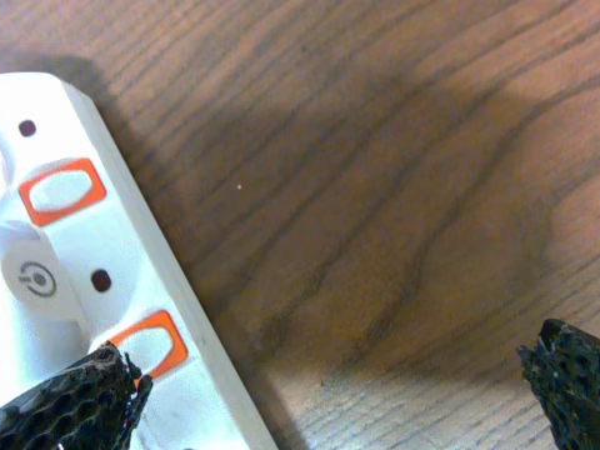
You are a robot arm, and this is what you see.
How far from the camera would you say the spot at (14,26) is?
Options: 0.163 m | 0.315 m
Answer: 0.163 m
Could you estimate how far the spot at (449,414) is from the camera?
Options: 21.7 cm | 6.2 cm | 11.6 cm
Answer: 11.6 cm
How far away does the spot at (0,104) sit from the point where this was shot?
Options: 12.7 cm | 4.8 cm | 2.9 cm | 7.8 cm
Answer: 12.7 cm
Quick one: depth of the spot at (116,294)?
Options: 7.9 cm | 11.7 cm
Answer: 11.7 cm
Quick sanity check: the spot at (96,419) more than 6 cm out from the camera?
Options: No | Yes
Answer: Yes
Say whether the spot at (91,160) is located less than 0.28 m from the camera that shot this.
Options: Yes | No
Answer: Yes
